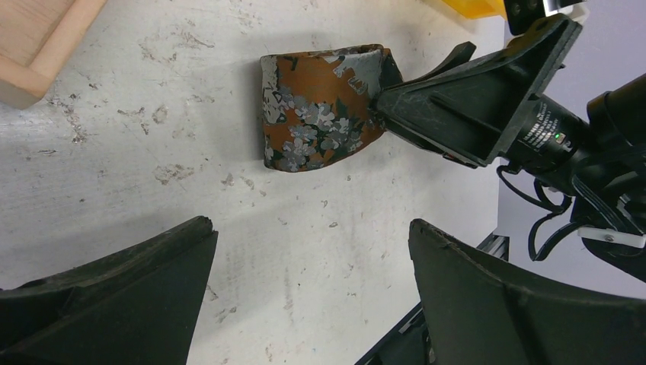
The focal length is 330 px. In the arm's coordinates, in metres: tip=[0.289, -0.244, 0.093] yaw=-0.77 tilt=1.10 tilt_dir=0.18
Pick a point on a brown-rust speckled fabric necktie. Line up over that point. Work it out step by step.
Brown-rust speckled fabric necktie: at (321, 85)
Spot straight below the gripper: (214, 206)
Offset right in the image ~ 0.029 m
Offset up in the image ~ 0.070 m
Image right, in the arm's axes = (cos(yaw), sin(yaw)) = (cos(-0.77), sin(-0.77)) = (0.718, -0.696)
Image up, in the arm's axes = (-sin(yaw), cos(yaw)) = (0.696, 0.718)
Move = offset right * image right + offset up * image up = 0.029 * (0.718, -0.696) + 0.070 * (0.696, 0.718) = (0.070, 0.030) m
Goal = tip + move = (0.289, -0.244) + (0.070, 0.030) = (0.359, -0.214) m
Length of the move = sqrt(0.070**2 + 0.030**2) = 0.076 m
Already lined up (within 0.02 m)? 0.076 >= 0.02, so no
